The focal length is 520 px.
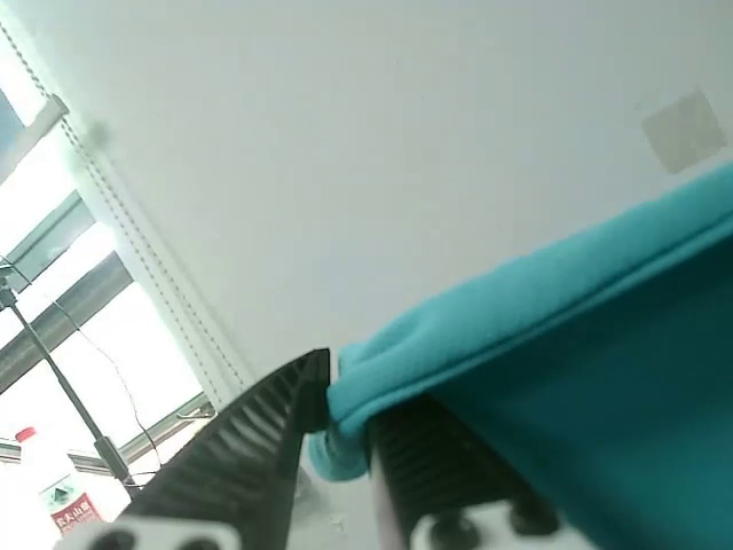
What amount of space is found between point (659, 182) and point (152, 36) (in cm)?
64.3

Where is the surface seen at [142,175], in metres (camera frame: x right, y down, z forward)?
(-0.302, -0.137, 0.705)

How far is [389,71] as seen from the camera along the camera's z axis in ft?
2.006

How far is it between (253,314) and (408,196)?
0.831ft

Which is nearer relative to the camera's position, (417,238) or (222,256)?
(417,238)

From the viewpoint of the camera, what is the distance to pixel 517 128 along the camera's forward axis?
0.579 m

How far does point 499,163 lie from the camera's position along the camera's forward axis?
58.5cm

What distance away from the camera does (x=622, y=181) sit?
54.3 cm

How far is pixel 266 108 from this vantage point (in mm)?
654

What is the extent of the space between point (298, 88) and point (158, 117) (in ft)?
0.659

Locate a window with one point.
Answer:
[69, 345]

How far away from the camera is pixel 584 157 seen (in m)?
0.560

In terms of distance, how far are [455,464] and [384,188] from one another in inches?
21.51

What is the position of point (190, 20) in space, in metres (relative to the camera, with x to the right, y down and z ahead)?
(-0.225, -0.331, 0.671)

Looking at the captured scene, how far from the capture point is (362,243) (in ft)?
2.075

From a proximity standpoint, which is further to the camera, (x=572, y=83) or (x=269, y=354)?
(x=269, y=354)

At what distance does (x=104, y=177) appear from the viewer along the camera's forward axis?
71.5 cm

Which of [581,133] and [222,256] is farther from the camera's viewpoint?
[222,256]
